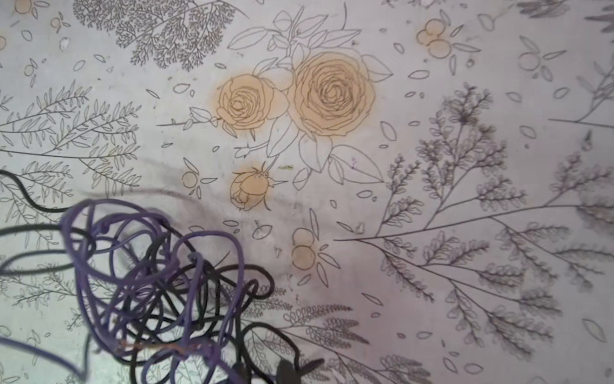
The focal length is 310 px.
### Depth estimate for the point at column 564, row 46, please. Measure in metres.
0.155 metres

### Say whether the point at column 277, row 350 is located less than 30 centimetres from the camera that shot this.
Yes

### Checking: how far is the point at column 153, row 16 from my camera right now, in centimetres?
15.7 centimetres

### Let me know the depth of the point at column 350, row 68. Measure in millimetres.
153 millimetres

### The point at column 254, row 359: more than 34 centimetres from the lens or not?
No

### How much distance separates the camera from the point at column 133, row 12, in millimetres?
157 millimetres

